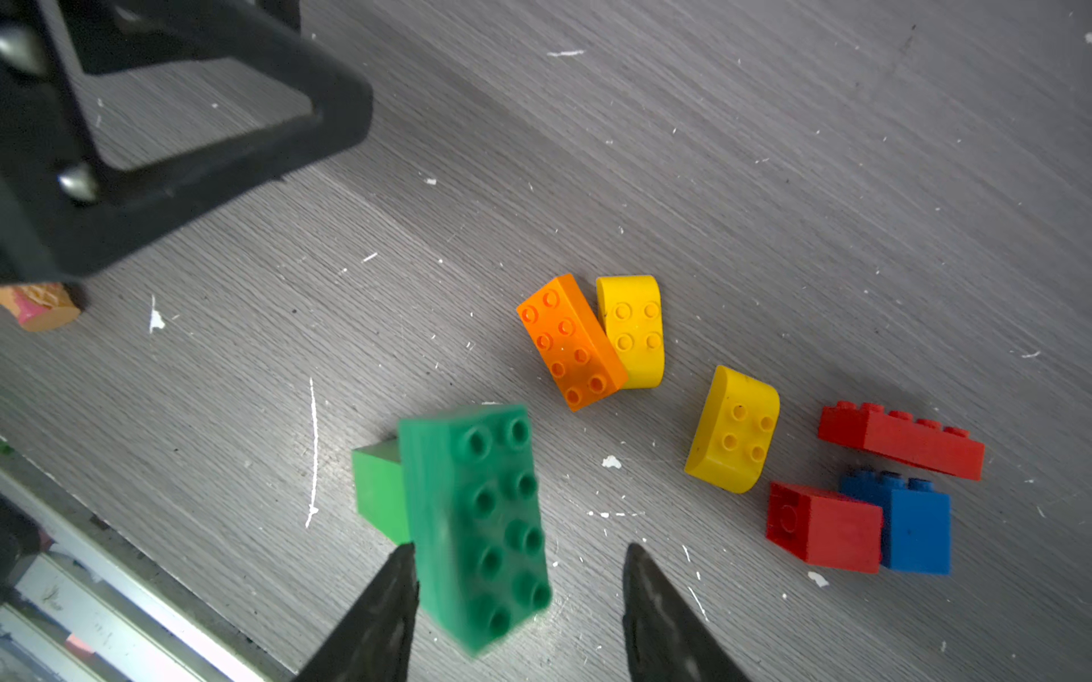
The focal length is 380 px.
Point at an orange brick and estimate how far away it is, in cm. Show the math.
Location: (589, 375)
Opposite edges: (542, 288), (602, 397)
Size in the image = √((602 - 542)² + (397 - 288)²) = 124 px
Real size ≈ 6.2 cm
Distance = focal length · real size / size in the image = 380 · 6.2 / 124 = 19.0 cm
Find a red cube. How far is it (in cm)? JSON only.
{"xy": [820, 524], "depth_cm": 19.4}
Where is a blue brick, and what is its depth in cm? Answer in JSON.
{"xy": [915, 541], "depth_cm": 19.4}
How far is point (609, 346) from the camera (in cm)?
20.8
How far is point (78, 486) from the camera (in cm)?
21.8
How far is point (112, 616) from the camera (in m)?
0.211
